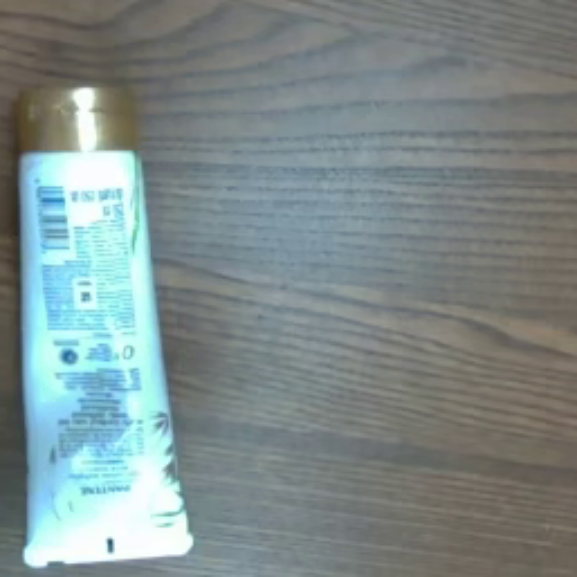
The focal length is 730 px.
How long is the white tube, measured along its longest visible side?
a: 31.1 inches
b: 8.3 inches
c: 4.3 inches
d: 16.0 inches
Answer: b
1 inch of clearance, enough for the white tube?
a: No
b: Yes
Answer: a
Along the viewing direction, how far away is the white tube?
a: 12.8 inches
b: 6.6 inches
Answer: a
Depth to the barcode, please.
a: 11.4 inches
b: 40.0 inches
c: 21.4 inches
d: 74.7 inches
Answer: a
